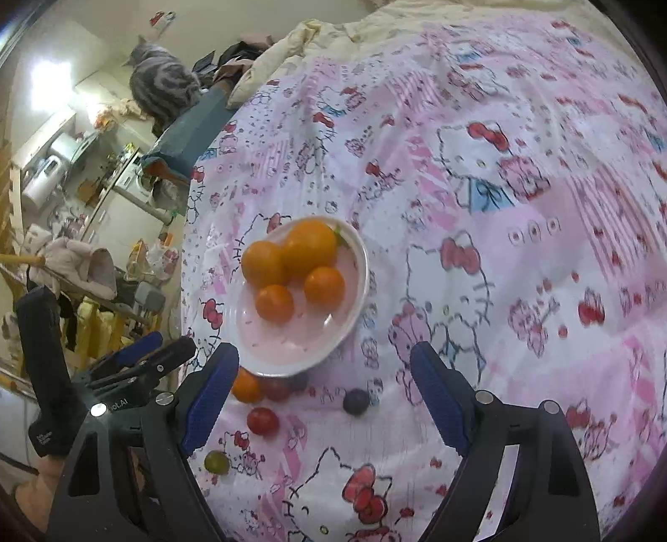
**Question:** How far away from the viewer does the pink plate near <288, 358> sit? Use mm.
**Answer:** Roughly 254 mm

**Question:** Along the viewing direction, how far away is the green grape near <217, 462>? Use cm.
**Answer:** Roughly 21.4 cm

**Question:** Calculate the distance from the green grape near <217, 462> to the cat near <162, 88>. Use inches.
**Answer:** Roughly 31.3 in

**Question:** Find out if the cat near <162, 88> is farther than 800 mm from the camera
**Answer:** No

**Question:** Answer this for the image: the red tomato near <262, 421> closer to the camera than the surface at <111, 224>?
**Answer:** Yes

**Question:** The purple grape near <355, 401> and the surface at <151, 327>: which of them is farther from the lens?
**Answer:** The surface at <151, 327>

